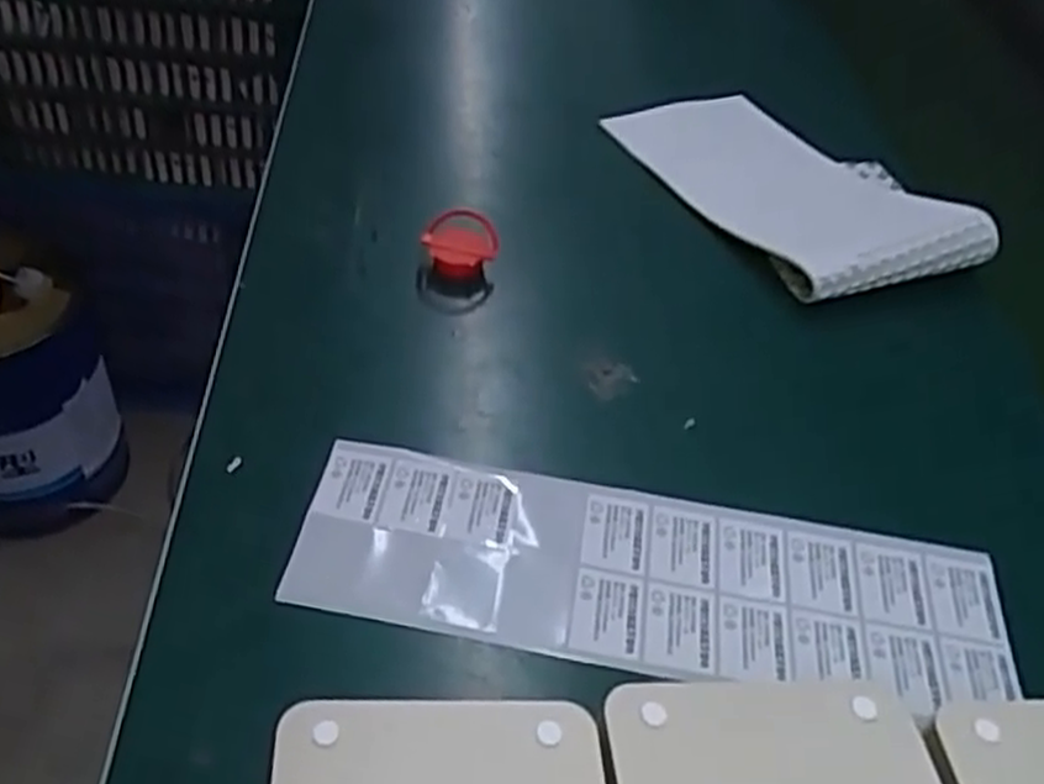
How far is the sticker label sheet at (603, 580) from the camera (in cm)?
42.5
